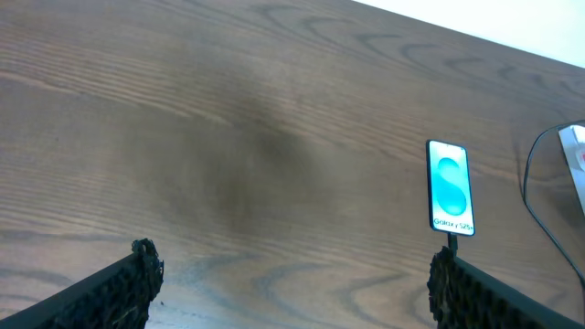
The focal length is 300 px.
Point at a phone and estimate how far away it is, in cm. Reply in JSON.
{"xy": [448, 164], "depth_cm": 50.6}
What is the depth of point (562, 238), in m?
0.510
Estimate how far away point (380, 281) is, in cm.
41.1
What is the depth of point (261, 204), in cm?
41.3
